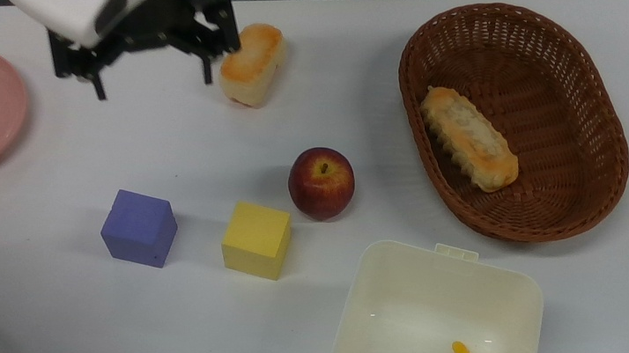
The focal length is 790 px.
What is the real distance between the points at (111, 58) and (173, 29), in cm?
5.5
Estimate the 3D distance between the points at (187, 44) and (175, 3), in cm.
6.5
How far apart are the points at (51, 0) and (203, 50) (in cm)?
17.9
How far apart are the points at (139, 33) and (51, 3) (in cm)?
9.3
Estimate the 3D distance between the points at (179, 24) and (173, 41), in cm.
1.5
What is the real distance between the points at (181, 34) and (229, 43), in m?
0.045
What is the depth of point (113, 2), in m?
0.496
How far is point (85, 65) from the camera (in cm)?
63.3
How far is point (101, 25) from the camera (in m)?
0.500
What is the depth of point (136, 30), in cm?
56.5
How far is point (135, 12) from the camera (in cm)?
54.7
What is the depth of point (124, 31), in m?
0.565
